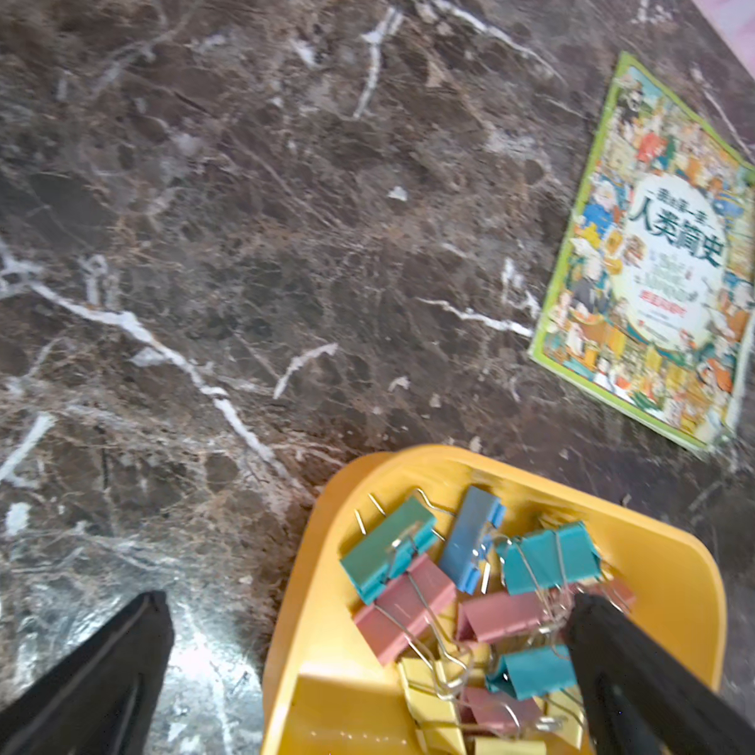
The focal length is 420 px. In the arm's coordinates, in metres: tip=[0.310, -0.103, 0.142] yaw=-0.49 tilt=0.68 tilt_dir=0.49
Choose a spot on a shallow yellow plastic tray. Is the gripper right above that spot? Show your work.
Shallow yellow plastic tray: at (334, 698)
Spot straight below the gripper: (265, 505)
Offset right in the image ≈ 0.035 m
Offset up in the image ≈ -0.093 m
Image right, in the arm's axes = (cos(yaw), sin(yaw)) = (cos(-0.49), sin(-0.49)) = (0.882, -0.471)
Image up, in the arm's axes = (-sin(yaw), cos(yaw)) = (0.471, 0.882)
Move = offset right · image right + offset up · image up = 0.035 · (0.882, -0.471) + (-0.093) · (0.471, 0.882) = (-0.013, -0.099) m
Target = tip + move = (0.310, -0.103) + (-0.013, -0.099) = (0.297, -0.202) m
Length of the move = √((-0.013)² + (-0.099)²) = 0.100 m
Lined up (within 0.02 m)? 0.100 ≥ 0.02, so no
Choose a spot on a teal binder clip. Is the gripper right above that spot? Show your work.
Teal binder clip: at (401, 538)
Spot straight below the gripper: (265, 505)
Offset right in the image ≈ 0.065 m
Offset up in the image ≈ -0.018 m
Image right, in the arm's axes = (cos(yaw), sin(yaw)) = (cos(-0.49), sin(-0.49)) = (0.882, -0.471)
Image up, in the arm's axes = (-sin(yaw), cos(yaw)) = (0.471, 0.882)
Move = offset right · image right + offset up · image up = 0.065 · (0.882, -0.471) + (-0.018) · (0.471, 0.882) = (0.049, -0.046) m
Target = tip + move = (0.310, -0.103) + (0.049, -0.046) = (0.359, -0.149) m
Length of the move = √(0.049² + (-0.046)²) = 0.067 m
Lined up (within 0.02 m)? 0.067 ≥ 0.02, so no
